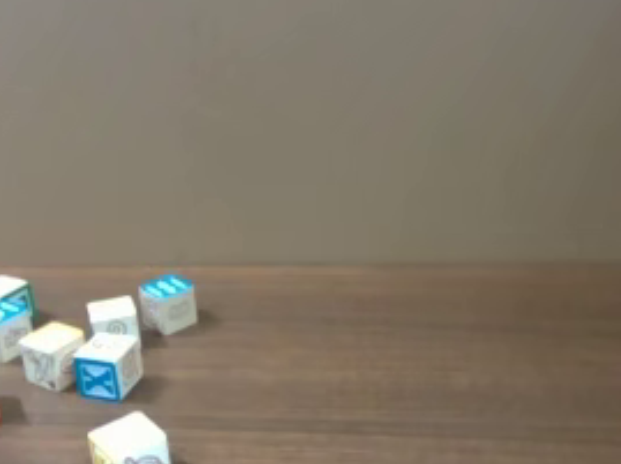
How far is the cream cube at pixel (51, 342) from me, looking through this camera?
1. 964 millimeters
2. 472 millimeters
2

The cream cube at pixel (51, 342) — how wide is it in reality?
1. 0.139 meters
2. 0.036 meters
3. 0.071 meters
2

